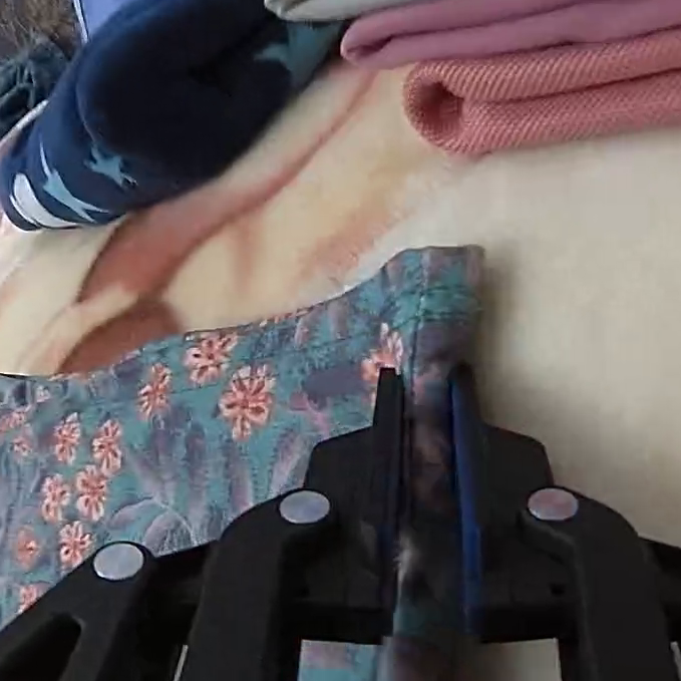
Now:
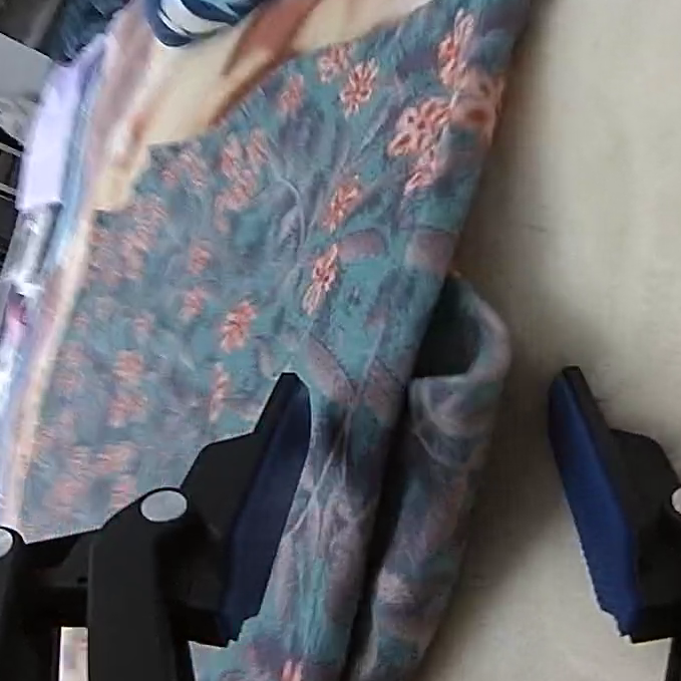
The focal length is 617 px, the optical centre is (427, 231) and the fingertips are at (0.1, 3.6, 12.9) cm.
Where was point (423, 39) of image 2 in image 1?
[337, 352]
